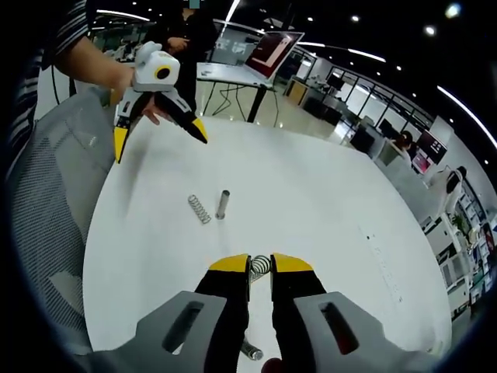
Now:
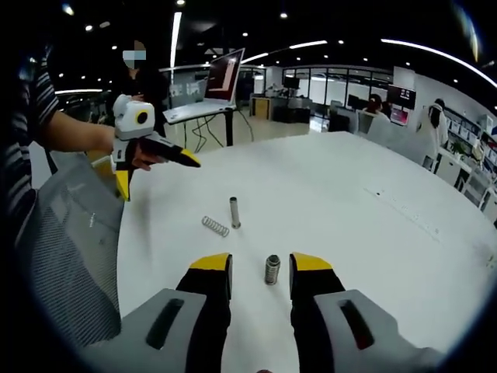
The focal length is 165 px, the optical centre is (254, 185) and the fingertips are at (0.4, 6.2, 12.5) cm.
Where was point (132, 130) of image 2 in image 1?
[149, 83]
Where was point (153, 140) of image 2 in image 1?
[169, 98]
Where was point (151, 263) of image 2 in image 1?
[125, 219]
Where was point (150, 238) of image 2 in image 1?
[133, 191]
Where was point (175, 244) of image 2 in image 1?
[154, 212]
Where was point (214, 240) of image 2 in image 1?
[194, 223]
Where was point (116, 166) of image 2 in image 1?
[118, 120]
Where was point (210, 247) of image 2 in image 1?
[189, 229]
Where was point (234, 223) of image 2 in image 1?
[218, 213]
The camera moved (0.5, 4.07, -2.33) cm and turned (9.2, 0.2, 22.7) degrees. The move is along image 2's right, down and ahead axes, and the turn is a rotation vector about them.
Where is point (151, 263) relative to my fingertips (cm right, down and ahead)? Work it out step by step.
In image 1: (125, 219)
Lens distortion: too large to triangulate
Depth ≈ 19.9 cm
Right of the camera ≈ -16.1 cm
Down from the camera ≈ 12.2 cm
From the fingertips = (right, down, depth) - fingertips = (-16.1, 12.2, 19.9) - (0.4, 6.2, 12.5) = (-16.5, 6.0, 7.4) cm
Between the fingers? no
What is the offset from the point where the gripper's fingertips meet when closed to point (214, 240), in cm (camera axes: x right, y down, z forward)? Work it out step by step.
In image 1: (194, 223)
Lens distortion: small
Without the rotation = (194, 223) rotated by (-9.2, -0.2, -22.7) degrees = (216, 274)
Shift in y = 274 - 240 = 34 px
Pixels from centre = 274 - 185 = 89 px
Depth = (focal length × move down - pixels from centre × move ahead) / shift = (165 × 4.07 - 89 × (-2.33)) / 34 = (671.55 - (-207.37)) / 34 = 878.92 / 34 = 25.9 cm
Right of the camera ≈ -6.8 cm
Down from the camera ≈ 9.3 cm
From the fingertips = (right, down, depth) - fingertips = (-6.8, 9.3, 25.9) - (0.4, 6.2, 12.5) = (-7.2, 3.1, 13.4) cm
Between the fingers? no
